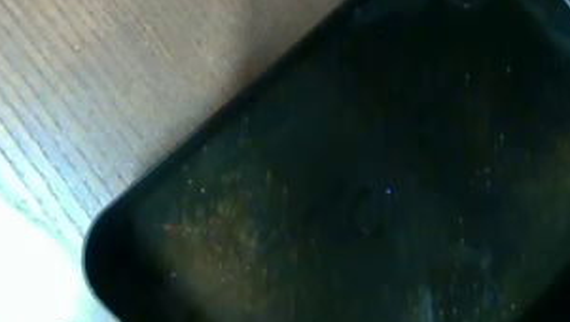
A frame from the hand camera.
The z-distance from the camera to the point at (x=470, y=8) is 305 mm.
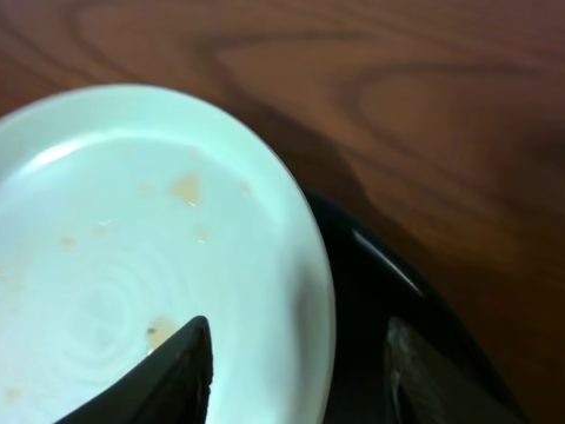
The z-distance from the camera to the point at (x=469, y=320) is 150 mm.
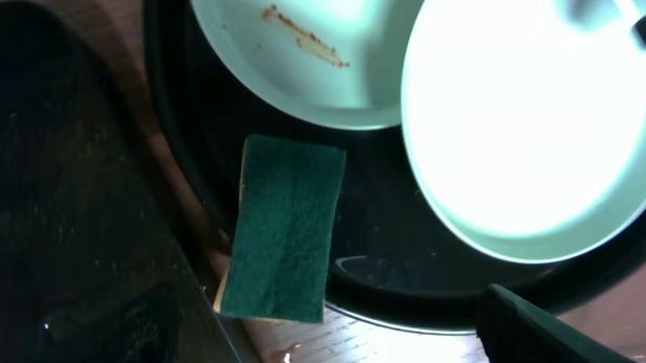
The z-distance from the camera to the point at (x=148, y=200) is 206 mm.
